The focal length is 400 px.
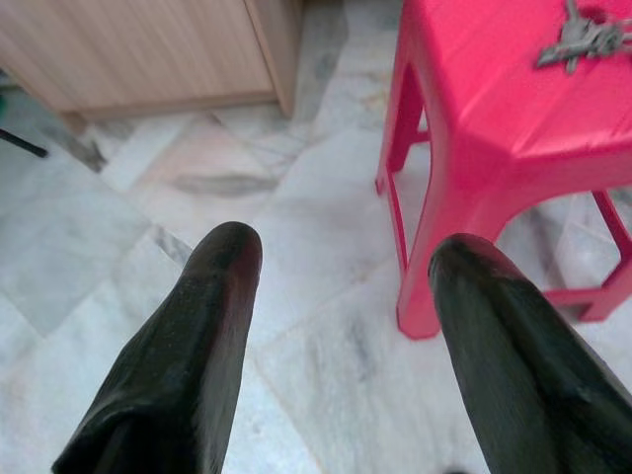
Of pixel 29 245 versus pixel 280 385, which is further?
pixel 29 245

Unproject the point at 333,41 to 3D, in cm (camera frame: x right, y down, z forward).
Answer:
(3.4, -49.8, 103.7)

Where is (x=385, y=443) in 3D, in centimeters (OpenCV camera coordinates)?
(10.3, 32.8, 63.0)

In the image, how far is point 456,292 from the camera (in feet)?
0.289

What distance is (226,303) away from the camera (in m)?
0.069

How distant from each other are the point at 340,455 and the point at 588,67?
0.603m

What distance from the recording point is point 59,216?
929 mm

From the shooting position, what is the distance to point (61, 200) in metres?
0.947

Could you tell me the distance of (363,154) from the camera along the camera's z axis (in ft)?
2.870

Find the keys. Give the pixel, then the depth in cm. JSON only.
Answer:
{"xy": [584, 37], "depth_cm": 33.9}

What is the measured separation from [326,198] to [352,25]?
52.6 cm

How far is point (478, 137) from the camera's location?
0.321m

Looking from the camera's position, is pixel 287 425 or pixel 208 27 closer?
pixel 287 425

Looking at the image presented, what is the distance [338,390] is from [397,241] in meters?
0.269

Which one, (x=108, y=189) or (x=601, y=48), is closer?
(x=601, y=48)

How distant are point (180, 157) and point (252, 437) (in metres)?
0.629

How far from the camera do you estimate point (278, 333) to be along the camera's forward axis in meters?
0.732

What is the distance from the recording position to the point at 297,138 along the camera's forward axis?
3.012ft
